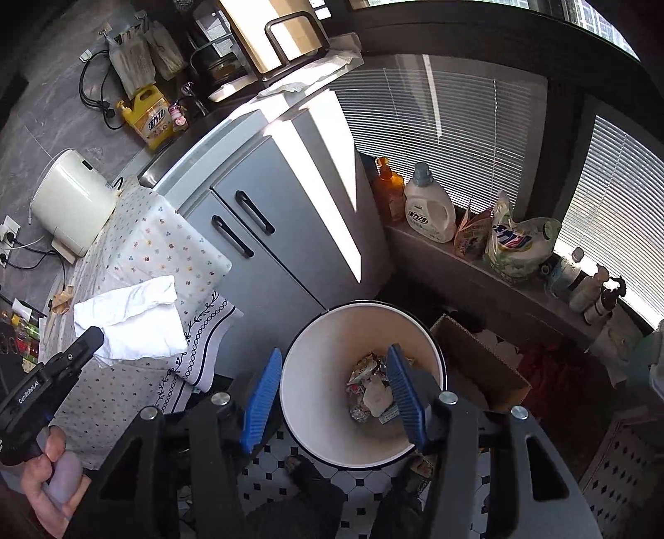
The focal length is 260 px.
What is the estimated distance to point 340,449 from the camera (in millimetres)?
324

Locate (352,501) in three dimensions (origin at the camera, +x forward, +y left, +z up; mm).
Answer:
(734, -80, -857)

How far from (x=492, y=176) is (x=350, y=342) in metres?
0.526

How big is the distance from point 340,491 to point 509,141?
124.2 centimetres

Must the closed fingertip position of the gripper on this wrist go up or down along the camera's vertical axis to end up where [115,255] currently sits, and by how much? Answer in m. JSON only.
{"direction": "up", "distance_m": 0.081}

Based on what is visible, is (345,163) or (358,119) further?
(358,119)

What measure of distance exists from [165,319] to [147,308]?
0.019 meters

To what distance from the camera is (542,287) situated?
534 millimetres

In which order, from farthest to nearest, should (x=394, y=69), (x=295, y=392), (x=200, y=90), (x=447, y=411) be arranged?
(x=200, y=90)
(x=394, y=69)
(x=295, y=392)
(x=447, y=411)

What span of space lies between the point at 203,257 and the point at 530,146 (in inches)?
26.46

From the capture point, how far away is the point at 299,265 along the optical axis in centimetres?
62.3

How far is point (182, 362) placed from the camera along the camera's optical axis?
0.413 metres

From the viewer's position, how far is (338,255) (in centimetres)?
71.5

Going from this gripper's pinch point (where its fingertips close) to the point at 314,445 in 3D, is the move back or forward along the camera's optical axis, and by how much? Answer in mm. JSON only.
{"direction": "forward", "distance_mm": 183}

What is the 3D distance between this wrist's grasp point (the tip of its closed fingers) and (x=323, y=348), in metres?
0.300

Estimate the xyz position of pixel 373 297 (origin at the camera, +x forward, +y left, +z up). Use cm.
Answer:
(101.4, -16.6, -5.4)

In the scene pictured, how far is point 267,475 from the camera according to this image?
34.88 inches

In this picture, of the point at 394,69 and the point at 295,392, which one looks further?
the point at 394,69

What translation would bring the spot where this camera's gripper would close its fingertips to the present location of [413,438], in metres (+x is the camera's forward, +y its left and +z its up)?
(-0.061, -0.025, -0.013)

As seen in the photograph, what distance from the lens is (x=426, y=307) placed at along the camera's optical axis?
3.240 ft

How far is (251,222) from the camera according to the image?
0.467m

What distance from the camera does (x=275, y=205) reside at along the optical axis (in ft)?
1.593

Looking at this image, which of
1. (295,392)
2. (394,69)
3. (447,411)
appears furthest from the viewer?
(394,69)

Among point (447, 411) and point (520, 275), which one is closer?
point (447, 411)

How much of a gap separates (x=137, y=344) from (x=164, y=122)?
0.777 metres

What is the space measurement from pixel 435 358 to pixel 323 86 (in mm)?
535

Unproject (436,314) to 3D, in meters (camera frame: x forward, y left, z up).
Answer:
(0.966, -0.422, -0.120)
